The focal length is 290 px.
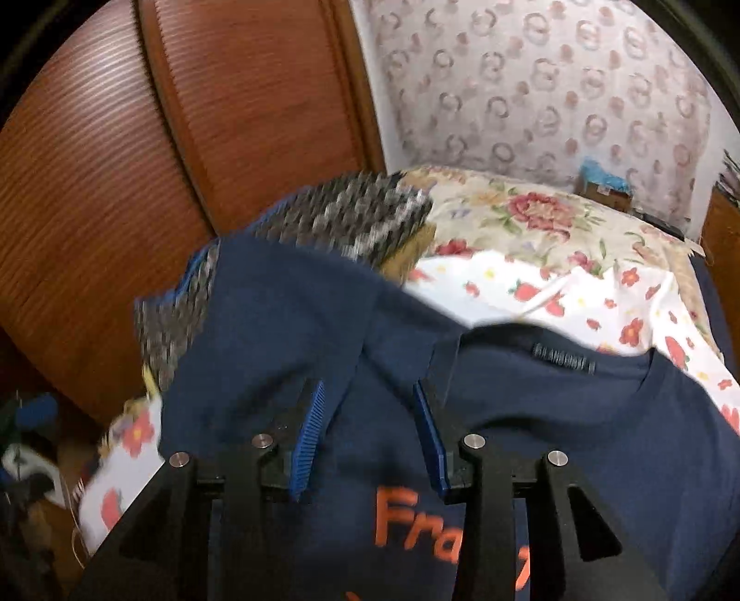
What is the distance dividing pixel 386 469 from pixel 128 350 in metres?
0.810

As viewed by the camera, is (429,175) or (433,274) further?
(429,175)

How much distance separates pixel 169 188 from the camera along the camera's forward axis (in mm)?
557

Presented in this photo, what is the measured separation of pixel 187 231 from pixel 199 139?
0.846 ft

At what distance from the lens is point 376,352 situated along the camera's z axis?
0.549 feet

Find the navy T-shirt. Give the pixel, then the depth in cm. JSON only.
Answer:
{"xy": [578, 416], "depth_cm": 11.4}

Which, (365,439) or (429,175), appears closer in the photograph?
(365,439)

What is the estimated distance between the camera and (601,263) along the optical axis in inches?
22.91

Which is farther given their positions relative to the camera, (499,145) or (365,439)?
(499,145)

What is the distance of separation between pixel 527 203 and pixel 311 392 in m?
1.053

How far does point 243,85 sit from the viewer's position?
562 millimetres

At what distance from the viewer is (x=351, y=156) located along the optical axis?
1.040m

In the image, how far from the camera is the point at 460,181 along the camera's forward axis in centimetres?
102.7

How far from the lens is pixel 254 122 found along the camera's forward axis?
65.4 cm

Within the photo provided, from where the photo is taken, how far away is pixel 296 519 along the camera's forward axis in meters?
0.116

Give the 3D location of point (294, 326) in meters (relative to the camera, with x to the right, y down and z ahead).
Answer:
(-0.046, 0.007, 0.173)

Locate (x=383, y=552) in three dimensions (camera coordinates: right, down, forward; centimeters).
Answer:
(0.7, 11.3, 10.2)

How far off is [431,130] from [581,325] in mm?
1812
